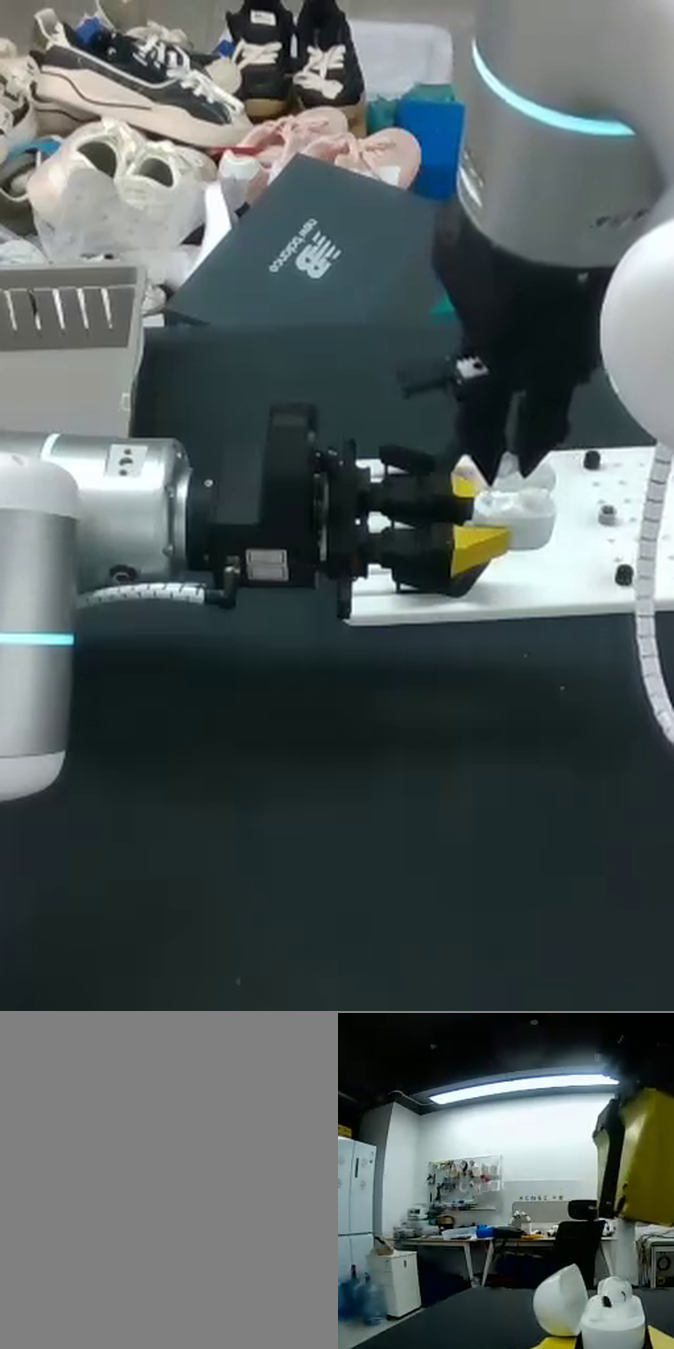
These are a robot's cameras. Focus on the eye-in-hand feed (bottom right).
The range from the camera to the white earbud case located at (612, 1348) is 3.1 in.
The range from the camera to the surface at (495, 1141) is 140.3 in.
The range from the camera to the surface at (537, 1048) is 125.8 in.
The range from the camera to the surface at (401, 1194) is 147.3 in.
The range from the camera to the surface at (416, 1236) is 127.7 in.
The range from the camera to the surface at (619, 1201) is 3.0 in.
